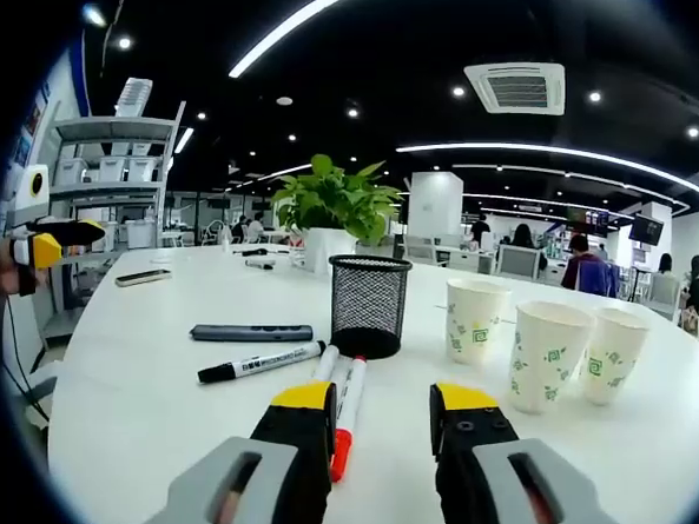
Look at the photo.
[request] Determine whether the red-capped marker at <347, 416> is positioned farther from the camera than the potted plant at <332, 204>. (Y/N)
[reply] N
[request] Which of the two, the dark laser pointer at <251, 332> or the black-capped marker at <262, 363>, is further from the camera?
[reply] dark laser pointer
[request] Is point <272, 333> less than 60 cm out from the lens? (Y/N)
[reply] Y
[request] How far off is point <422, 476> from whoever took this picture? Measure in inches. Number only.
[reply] 3.7
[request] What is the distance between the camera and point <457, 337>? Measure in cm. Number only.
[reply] 22.7
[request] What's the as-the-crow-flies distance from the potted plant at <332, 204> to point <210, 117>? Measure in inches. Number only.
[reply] 162.2
